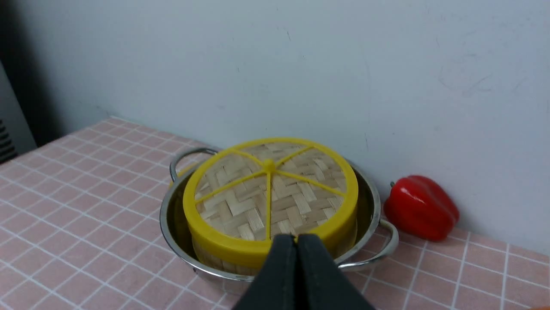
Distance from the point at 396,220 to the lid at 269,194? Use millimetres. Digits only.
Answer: 195
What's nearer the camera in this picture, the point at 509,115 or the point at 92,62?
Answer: point at 509,115
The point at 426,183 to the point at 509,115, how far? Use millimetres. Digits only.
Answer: 136
